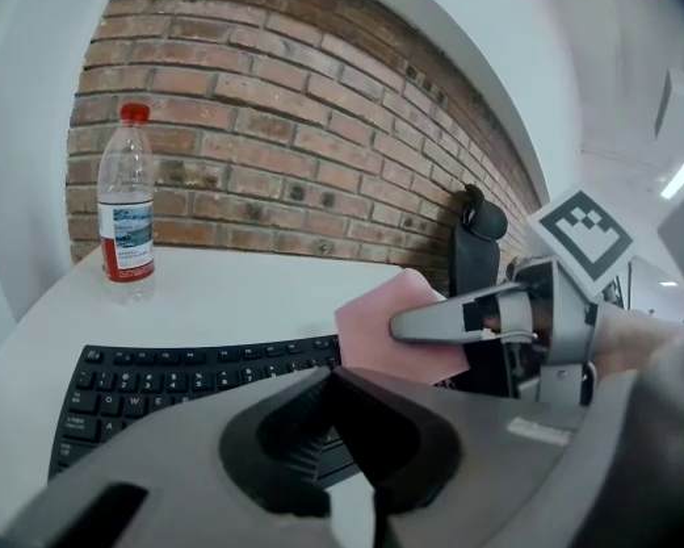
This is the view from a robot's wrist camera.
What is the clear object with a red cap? A plastic bottle
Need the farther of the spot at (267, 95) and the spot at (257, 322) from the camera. spot at (267, 95)
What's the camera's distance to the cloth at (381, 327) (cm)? 17.5
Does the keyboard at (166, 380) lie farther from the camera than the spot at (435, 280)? no
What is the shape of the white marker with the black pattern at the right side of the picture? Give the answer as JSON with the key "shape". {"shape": "square"}
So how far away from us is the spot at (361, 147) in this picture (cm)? 43.2
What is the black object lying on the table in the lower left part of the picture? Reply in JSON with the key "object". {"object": "keyboard"}
